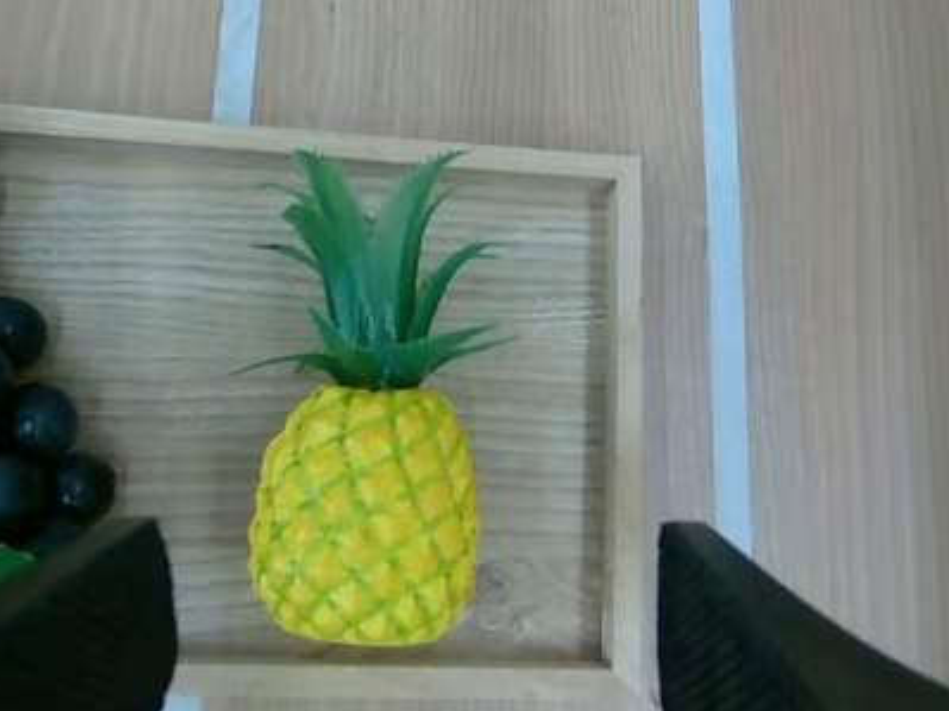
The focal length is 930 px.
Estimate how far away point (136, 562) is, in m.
0.11
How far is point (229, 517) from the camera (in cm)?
27.0
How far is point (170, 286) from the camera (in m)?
0.28
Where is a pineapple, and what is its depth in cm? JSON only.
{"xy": [362, 529], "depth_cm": 21.9}
